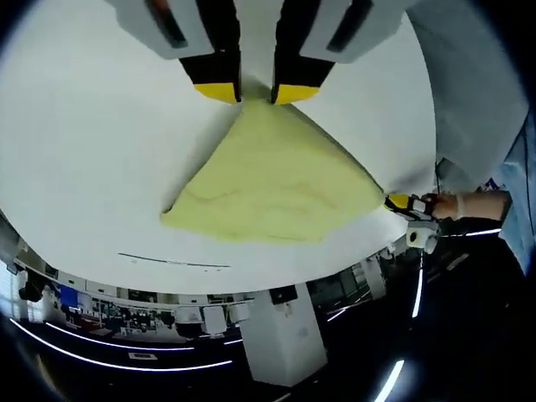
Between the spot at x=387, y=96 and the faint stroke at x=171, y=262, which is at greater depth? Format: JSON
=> {"result": "faint stroke at x=171, y=262"}
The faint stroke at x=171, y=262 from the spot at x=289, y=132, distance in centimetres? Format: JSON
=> {"result_cm": 37.0}
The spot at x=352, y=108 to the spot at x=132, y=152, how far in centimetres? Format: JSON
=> {"result_cm": 21.1}
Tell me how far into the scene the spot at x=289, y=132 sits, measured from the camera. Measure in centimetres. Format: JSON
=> {"result_cm": 14.5}
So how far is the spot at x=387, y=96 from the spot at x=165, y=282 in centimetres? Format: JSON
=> {"result_cm": 73.1}
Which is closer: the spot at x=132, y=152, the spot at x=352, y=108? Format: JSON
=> {"result": "spot at x=132, y=152"}
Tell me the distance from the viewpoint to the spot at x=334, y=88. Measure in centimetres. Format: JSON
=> {"result_cm": 12.6}
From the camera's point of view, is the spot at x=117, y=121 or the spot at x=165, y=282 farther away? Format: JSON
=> {"result": "spot at x=165, y=282"}
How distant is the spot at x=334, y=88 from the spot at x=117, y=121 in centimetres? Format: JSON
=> {"result_cm": 18.1}
